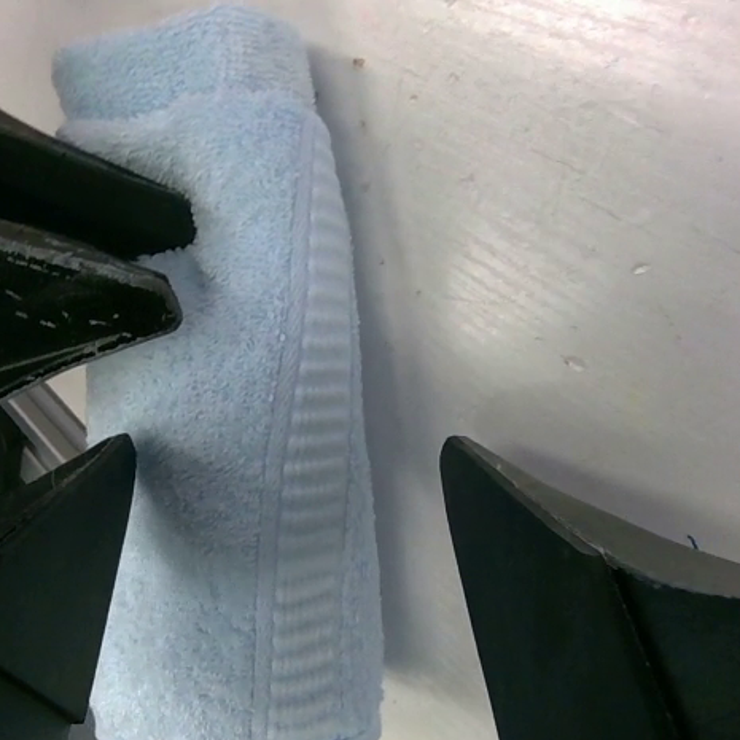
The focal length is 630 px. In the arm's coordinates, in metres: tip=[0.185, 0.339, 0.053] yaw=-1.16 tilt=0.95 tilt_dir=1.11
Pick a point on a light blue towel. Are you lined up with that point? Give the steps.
Light blue towel: at (242, 643)
Where the gripper would land if lowered vertically: (287, 451)
Gap right in the picture ≈ 0.001 m
Gap up in the picture ≈ -0.043 m
Picture right, in the arm's axes = (cos(yaw), sin(yaw)) = (cos(-1.16), sin(-1.16)) = (0.399, -0.917)
Picture up, in the arm's axes = (-sin(yaw), cos(yaw)) = (0.917, 0.399)
Move = gap right · picture right + gap up · picture up = 0.001 · (0.399, -0.917) + (-0.043) · (0.917, 0.399) = (-0.039, -0.018) m
Target = tip + move = (0.185, 0.339) + (-0.039, -0.018) = (0.146, 0.321) m
Distance to move = √((-0.039)² + (-0.018)²) = 0.043 m
Lined up (within 0.02 m)? 0.043 ≥ 0.02, so no
